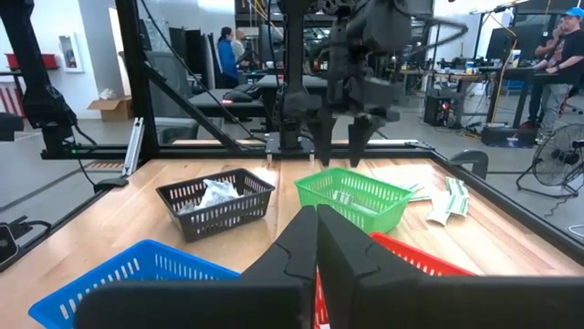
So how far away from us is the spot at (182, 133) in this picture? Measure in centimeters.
133.0 centimeters

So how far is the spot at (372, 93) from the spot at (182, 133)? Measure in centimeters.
112.0 centimeters

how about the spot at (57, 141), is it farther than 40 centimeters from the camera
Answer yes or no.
yes

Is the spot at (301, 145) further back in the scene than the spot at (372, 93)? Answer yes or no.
yes

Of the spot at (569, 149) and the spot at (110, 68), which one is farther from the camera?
the spot at (110, 68)

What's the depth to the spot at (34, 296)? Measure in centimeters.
32.1 centimeters

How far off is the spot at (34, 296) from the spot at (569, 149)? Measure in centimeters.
342.6 centimeters

